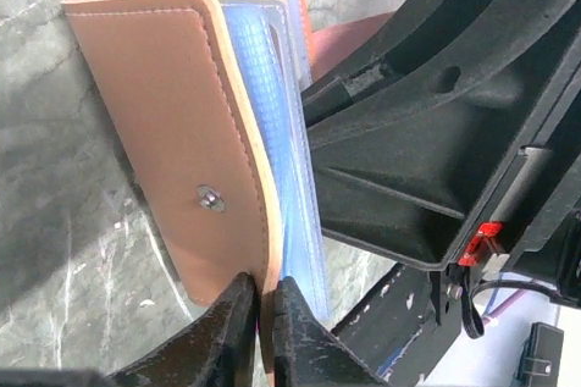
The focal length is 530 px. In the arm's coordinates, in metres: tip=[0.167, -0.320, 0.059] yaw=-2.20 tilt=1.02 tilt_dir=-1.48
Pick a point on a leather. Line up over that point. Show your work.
Leather: pixel (154, 42)
Where the gripper would land: (192, 258)
Gap right in the image ≈ -0.023 m
Gap up in the image ≈ 0.065 m
Image right, in the arm's axes = (cos(yaw), sin(yaw)) = (cos(-2.20), sin(-2.20)) = (-0.589, -0.808)
Image up, in the arm's axes = (-sin(yaw), cos(yaw)) = (0.808, -0.589)
Move = gap right × image right + gap up × image up = -0.023 × (-0.589, -0.808) + 0.065 × (0.808, -0.589) = (0.066, -0.020) m
New position = tip + move = (0.167, -0.320) + (0.066, -0.020) = (0.233, -0.340) m
Length of the move = √(0.066² + (-0.020)²) = 0.069 m
Lined up before the move (within 0.02 m)? 0.069 ≥ 0.02, so no
